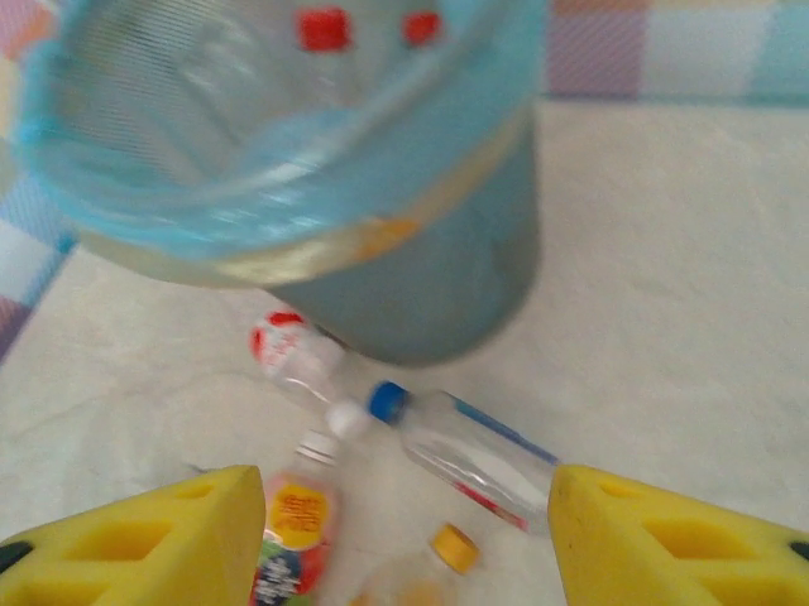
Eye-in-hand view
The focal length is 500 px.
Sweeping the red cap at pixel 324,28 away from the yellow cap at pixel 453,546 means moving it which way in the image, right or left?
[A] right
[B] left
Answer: [B]
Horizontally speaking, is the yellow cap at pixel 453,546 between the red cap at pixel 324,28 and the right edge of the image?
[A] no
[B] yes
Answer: [B]
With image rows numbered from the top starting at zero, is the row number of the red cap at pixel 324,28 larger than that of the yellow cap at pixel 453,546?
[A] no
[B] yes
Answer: [A]
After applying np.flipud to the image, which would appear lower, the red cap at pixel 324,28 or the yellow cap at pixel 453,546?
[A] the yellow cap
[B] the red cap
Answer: [B]
